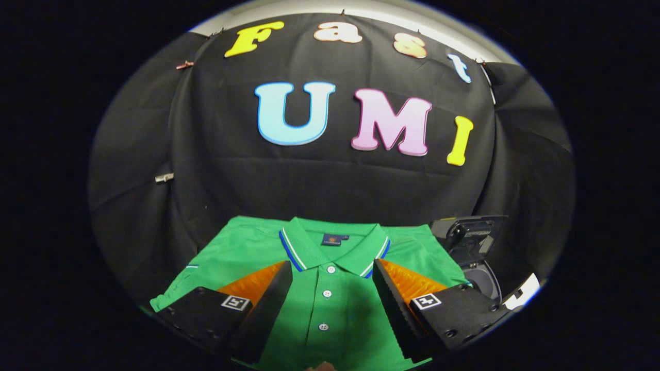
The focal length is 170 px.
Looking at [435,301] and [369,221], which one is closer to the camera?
[435,301]

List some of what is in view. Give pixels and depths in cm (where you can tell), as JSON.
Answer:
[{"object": "green polo shirt", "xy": [330, 304], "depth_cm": 12.8}, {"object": "collar", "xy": [309, 245], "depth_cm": 21.4}, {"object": "washing machine", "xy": [476, 273]}, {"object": "black cloth wall", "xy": [330, 185], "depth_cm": 75.2}]

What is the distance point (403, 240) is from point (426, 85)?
2.854 ft

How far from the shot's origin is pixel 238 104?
560 mm

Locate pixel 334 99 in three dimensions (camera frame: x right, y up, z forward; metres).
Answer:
(0.008, 0.450, 0.613)

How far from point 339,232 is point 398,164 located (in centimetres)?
60.4

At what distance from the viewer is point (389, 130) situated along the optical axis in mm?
674

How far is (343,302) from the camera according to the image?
0.13 m

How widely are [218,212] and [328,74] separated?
0.96 m

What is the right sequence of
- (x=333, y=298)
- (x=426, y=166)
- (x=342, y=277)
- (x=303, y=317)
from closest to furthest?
(x=303, y=317) < (x=333, y=298) < (x=342, y=277) < (x=426, y=166)

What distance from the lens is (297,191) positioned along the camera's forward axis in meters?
0.75

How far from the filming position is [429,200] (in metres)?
0.79

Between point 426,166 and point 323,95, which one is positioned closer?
point 323,95

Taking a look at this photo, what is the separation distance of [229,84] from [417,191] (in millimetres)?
1097

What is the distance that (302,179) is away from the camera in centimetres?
73.2

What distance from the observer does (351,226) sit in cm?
26.0

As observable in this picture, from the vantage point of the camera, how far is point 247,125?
0.61 meters

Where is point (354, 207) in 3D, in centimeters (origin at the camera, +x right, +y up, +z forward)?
(10.2, -8.3, 79.4)
